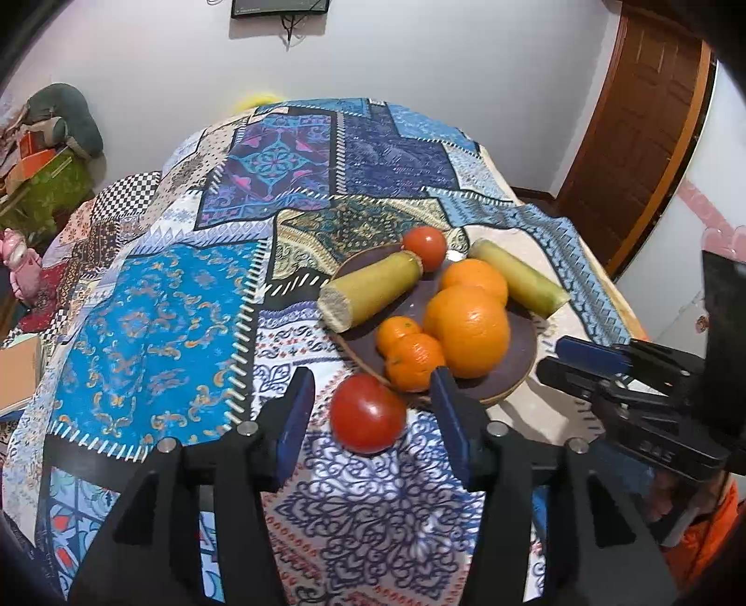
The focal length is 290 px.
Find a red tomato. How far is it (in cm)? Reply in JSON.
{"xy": [424, 247], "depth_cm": 27.6}
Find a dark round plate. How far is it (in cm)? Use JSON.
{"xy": [512, 382], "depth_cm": 19.7}
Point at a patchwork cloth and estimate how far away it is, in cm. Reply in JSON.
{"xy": [154, 327], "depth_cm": 19.8}
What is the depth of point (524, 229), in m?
0.35
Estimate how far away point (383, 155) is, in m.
0.46
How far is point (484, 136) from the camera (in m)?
1.46
